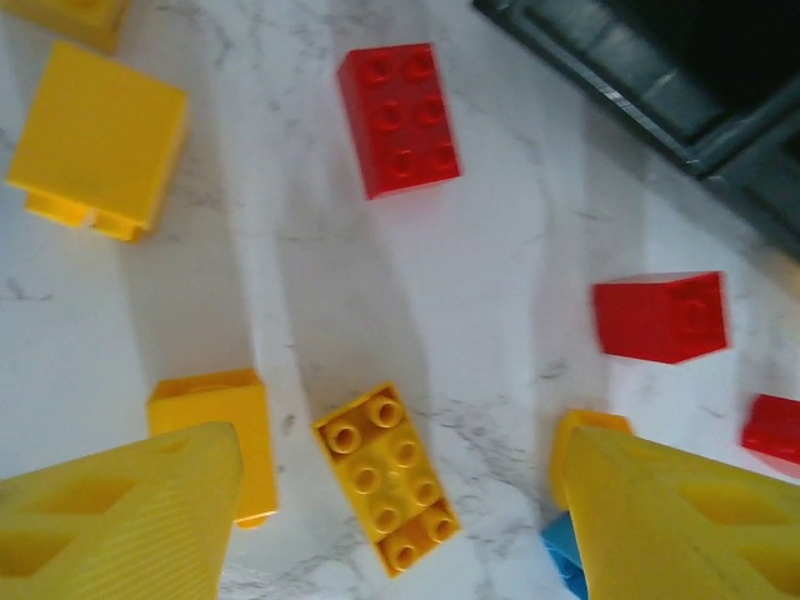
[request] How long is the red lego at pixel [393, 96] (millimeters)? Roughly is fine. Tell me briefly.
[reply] Best guess, 47 millimetres.
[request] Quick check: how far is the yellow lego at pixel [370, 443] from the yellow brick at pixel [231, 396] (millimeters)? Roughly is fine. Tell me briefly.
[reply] I get 50 millimetres.
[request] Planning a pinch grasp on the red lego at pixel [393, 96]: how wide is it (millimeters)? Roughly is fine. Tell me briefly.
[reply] My estimate is 33 millimetres.
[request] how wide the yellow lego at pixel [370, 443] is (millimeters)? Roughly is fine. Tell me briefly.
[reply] About 30 millimetres across.
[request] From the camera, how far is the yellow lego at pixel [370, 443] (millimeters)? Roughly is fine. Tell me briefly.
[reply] Looks like 164 millimetres.
